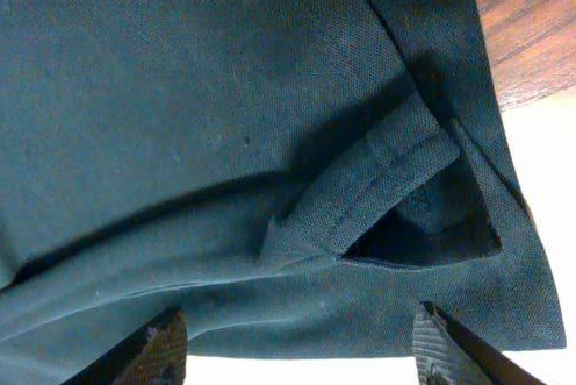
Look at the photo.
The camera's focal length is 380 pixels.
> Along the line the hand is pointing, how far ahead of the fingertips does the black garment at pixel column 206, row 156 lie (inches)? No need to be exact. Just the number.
3
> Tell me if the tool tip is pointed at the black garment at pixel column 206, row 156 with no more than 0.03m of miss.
No
